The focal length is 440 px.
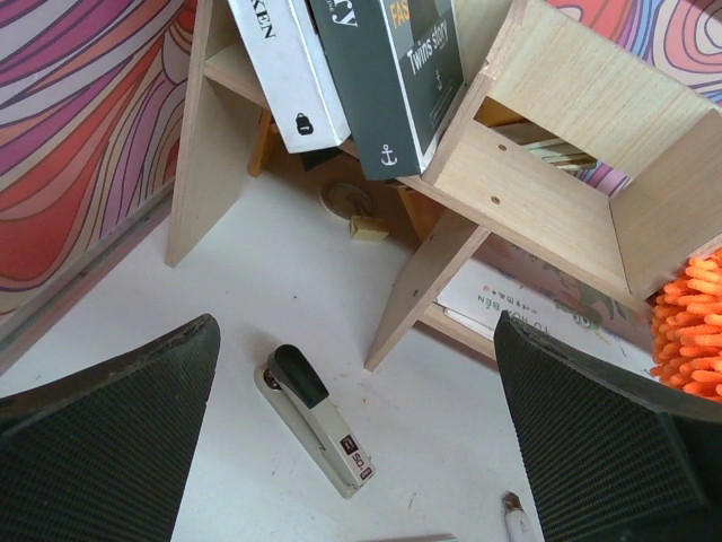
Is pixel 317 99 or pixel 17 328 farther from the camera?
pixel 17 328

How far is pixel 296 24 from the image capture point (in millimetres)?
237

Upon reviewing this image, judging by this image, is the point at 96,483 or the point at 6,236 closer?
the point at 96,483

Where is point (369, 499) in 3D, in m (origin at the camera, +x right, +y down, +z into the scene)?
(0.008, 0.217, 0.418)

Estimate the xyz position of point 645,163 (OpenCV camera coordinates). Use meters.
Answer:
(0.264, -0.100, 0.407)

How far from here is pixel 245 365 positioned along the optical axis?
456mm

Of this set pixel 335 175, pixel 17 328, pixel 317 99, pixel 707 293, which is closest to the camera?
pixel 317 99

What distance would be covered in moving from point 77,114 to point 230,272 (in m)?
0.22

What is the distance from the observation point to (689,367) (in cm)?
28.2

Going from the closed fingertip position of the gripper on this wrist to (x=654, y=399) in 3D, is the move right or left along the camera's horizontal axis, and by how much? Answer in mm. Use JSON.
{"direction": "right", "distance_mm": 54}

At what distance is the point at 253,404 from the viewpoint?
433 mm

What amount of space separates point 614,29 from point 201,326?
70.2cm

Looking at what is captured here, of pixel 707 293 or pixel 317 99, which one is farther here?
pixel 707 293

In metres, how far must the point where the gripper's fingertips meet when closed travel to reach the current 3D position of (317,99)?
0.16

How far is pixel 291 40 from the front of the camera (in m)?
0.24

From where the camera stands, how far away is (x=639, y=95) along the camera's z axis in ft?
1.22

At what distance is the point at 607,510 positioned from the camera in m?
0.08

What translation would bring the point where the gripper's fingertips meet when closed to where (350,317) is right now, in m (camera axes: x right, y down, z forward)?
(-0.011, 0.040, 0.396)

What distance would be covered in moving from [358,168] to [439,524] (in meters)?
0.53

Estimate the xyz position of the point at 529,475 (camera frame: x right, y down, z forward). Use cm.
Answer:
(4.6, 5.6, 11.9)

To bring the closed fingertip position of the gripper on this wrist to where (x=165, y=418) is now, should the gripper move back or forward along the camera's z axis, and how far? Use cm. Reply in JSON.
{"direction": "back", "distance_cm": 4.2}

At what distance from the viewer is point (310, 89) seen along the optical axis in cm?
25.7

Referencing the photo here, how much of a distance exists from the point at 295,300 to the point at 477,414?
25.7 cm

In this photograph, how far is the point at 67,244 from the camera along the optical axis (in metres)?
0.48

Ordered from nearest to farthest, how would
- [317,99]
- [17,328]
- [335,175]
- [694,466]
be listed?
[694,466]
[317,99]
[17,328]
[335,175]

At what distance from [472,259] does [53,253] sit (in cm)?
44.5

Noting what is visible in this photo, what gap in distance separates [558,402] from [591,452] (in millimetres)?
15
